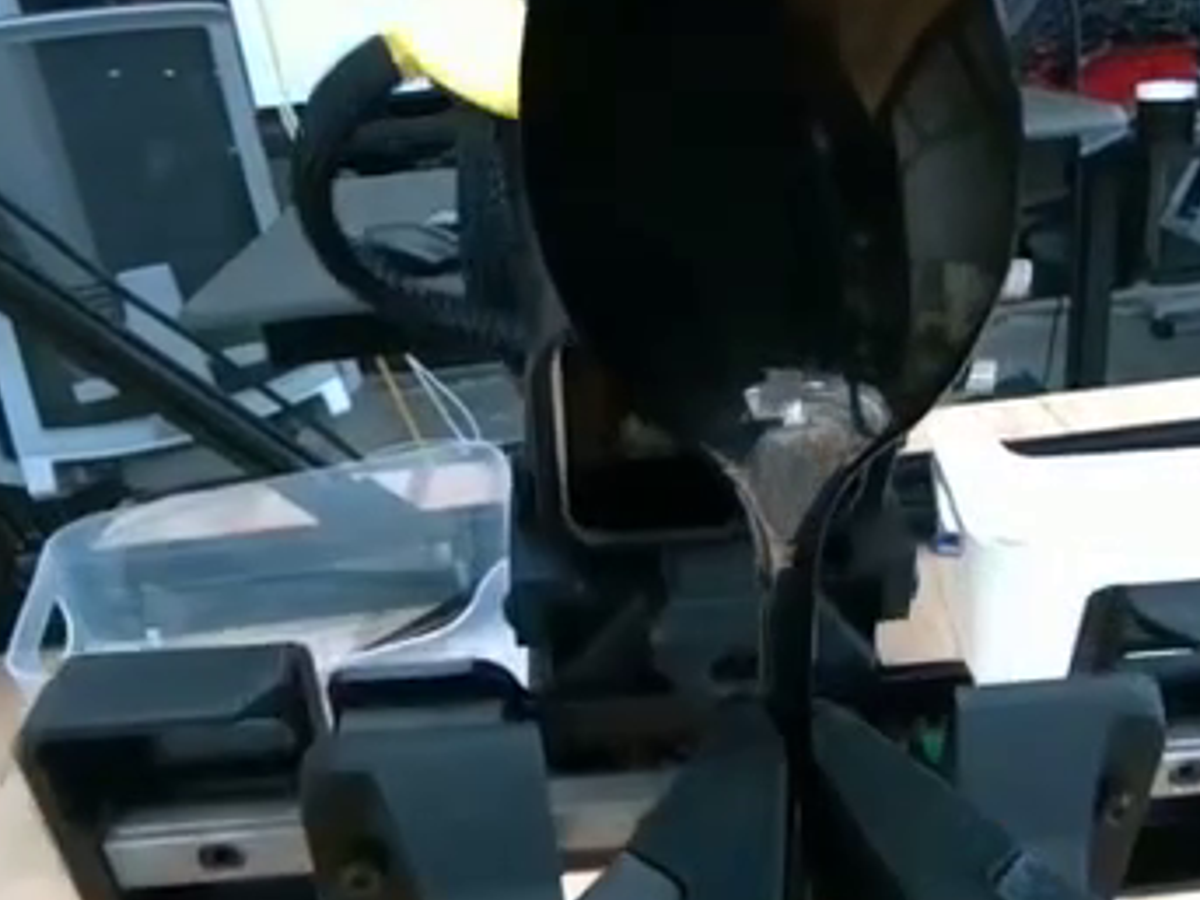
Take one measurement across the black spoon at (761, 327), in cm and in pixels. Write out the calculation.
Actual span: about 3.8 cm
Endpoints: (575, 327), (981, 327)
Span in pixels = 981 - 575 = 406 px
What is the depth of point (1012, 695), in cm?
14.3
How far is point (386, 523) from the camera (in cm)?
54.5
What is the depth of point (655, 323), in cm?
10.9
